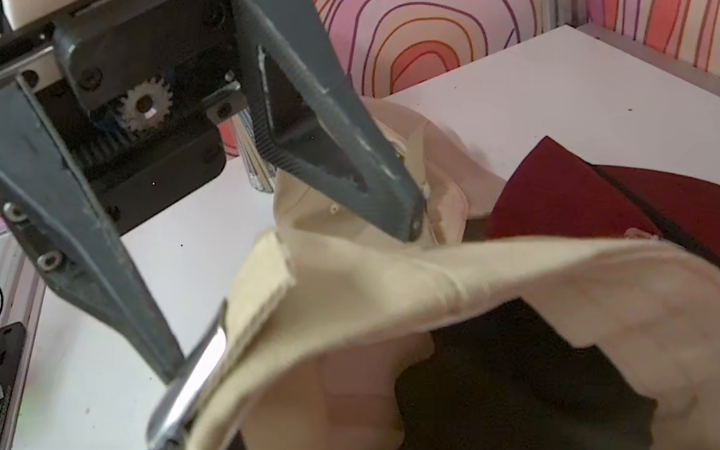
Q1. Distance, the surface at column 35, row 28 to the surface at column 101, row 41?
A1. 2.2 centimetres

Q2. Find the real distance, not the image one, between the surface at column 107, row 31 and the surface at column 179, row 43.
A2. 2.6 centimetres

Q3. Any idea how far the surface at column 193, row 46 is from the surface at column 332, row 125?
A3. 5.4 centimetres

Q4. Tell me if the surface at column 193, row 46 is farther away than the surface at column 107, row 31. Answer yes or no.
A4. yes

